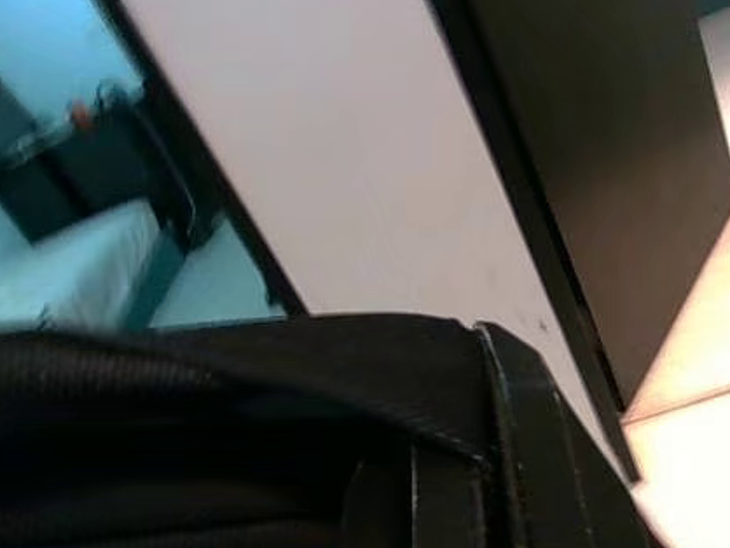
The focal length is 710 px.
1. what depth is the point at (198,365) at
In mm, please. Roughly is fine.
Approximately 84 mm.
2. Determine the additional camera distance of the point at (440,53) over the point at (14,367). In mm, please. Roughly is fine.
That's about 818 mm.
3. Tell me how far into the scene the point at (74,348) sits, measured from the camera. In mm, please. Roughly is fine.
Approximately 85 mm.
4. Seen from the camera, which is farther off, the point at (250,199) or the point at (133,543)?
the point at (250,199)
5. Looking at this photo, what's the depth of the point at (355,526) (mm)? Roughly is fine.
The point at (355,526) sits about 78 mm away.
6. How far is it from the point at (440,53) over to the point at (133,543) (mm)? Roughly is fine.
Best guess: 883 mm.
